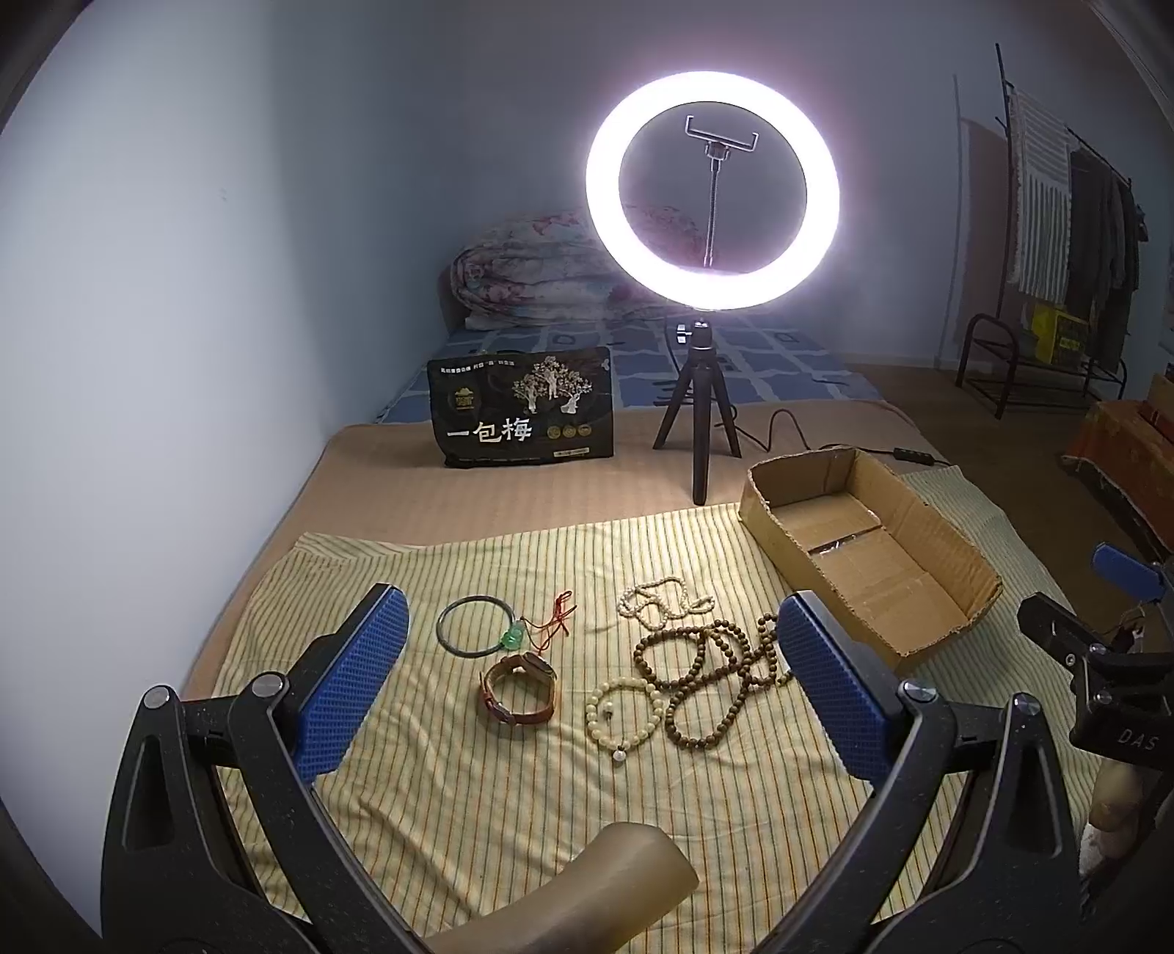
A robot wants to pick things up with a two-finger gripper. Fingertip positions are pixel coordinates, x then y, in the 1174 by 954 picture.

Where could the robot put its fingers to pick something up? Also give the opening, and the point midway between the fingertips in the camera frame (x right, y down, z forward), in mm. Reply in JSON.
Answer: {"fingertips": [[473, 707], [569, 675]], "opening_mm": 80, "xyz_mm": [-50, 176, 315]}

